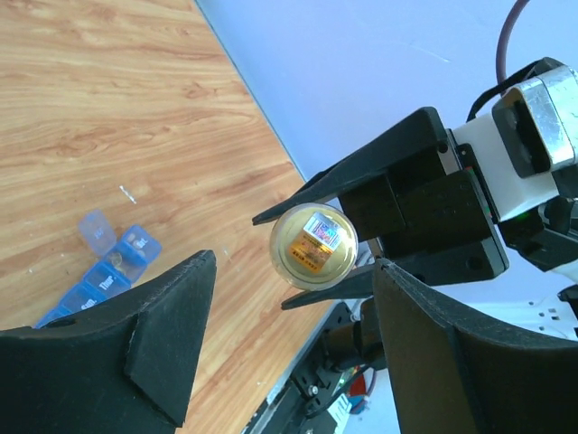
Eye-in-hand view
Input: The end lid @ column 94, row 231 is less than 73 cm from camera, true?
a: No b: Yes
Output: b
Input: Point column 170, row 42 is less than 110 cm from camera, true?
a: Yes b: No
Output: a
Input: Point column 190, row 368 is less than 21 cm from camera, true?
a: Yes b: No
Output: a
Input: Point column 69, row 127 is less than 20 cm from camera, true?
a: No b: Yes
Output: a
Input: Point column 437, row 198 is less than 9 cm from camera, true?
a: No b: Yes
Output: a
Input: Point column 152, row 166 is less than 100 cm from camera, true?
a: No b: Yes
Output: b
